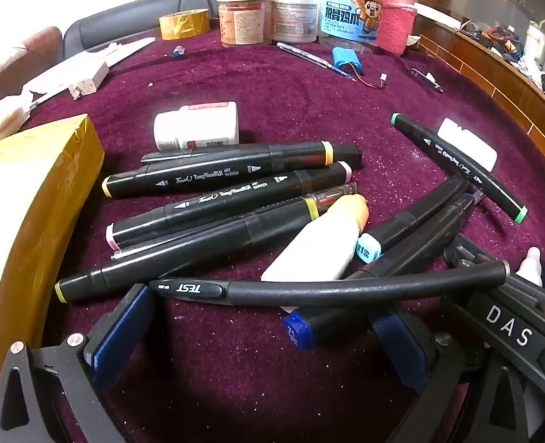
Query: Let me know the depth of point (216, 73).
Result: It's about 0.249 m away.
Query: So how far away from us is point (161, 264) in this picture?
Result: Looks like 0.106 m.
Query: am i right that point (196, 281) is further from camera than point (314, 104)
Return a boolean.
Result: false
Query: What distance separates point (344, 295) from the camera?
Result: 0.084 m or so.
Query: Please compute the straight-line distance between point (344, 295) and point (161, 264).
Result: roughly 0.081 m
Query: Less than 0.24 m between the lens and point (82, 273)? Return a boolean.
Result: true
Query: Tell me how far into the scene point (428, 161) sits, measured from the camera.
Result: I'd estimate 0.179 m.
